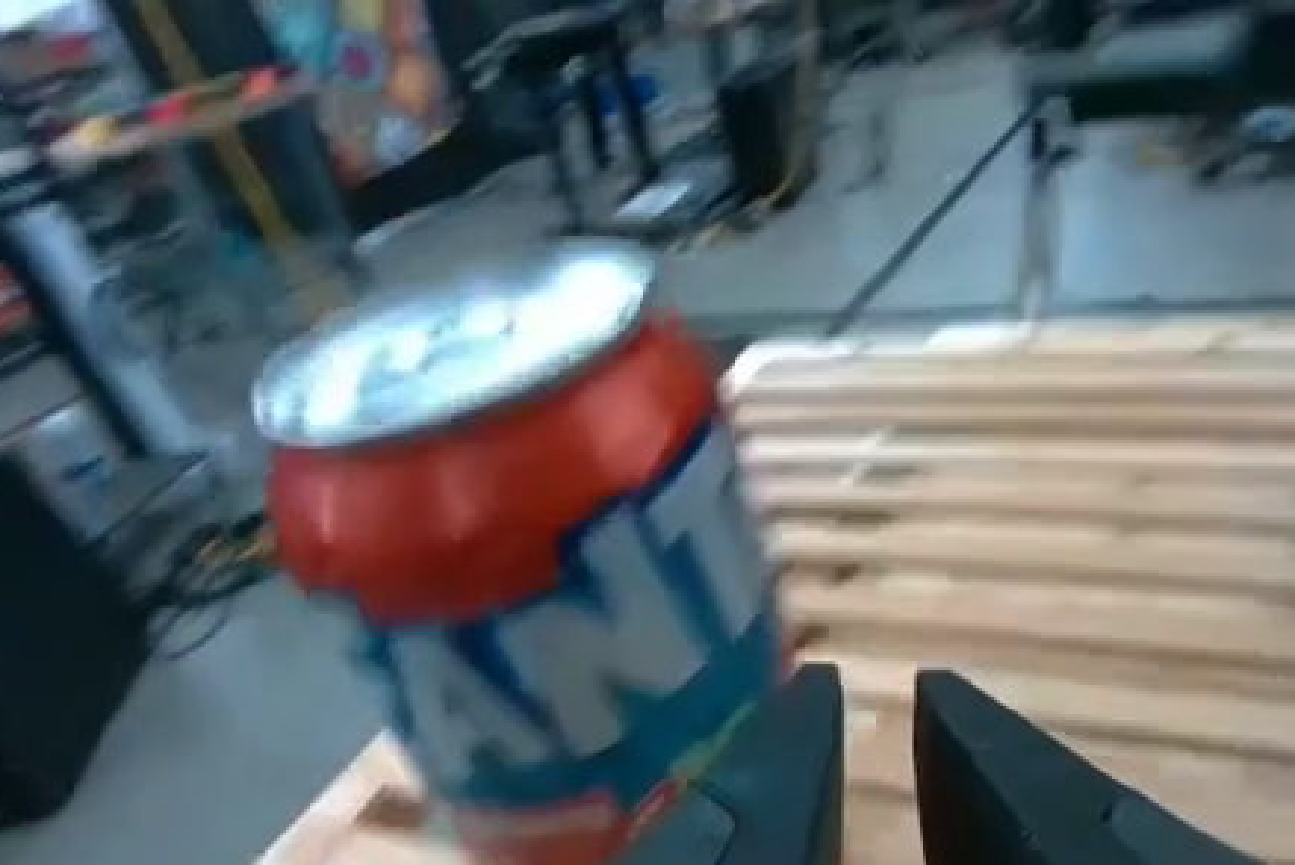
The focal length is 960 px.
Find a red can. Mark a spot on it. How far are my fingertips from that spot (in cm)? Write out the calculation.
Where the fingertips would meet: pixel (878, 707), depth: about 11.0 cm
Red can: pixel (508, 506), depth: about 11.6 cm
Ahead = object depth - fingertip depth = 11.6 - 11.0 = 0.6 cm
Right of the fingertips: about -4.4 cm
Down from the fingertips: about -2.3 cm
Distance = sqrt(ahead^2 + right^2 + down^2) = sqrt(0.6^2 + (-4.4)^2 + (-2.3)^2) = 5.0 cm
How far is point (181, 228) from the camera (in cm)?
360.4
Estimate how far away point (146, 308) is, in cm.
323.8
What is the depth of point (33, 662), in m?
1.917
